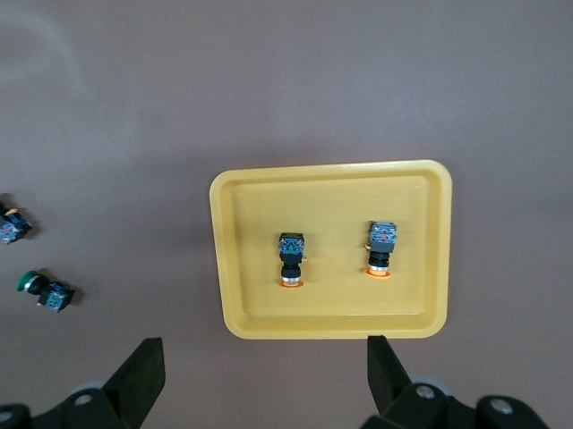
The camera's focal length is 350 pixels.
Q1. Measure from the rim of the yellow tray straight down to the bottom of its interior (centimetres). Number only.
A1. 2.4

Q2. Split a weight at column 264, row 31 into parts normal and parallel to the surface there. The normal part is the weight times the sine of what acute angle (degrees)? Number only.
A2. 90

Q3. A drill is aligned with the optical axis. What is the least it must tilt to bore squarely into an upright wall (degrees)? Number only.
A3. 76

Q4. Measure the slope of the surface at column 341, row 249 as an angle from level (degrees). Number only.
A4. 1

